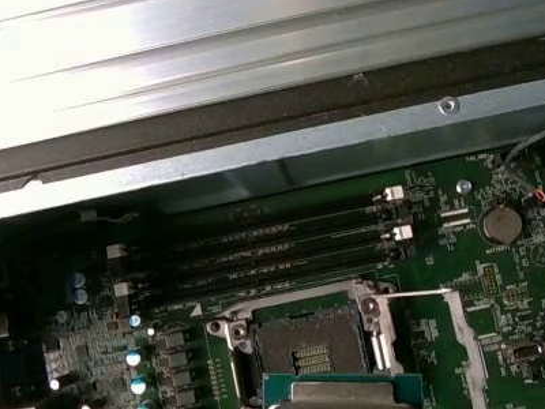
distance the cpu cover near (469, 353) and the spot at pixel (222, 349)
Use millimetres. -> 131
Please tell me whether the spot at pixel (357, 406) or the cpu cover near (469, 353) is farther from the camera. -> cpu cover near (469, 353)
Depth reading at the spot at pixel (222, 349) (millimetres)? -> 290
I want the depth gap: how far behind the spot at pixel (315, 134) is the spot at pixel (44, 55) (millimetres)? -> 193
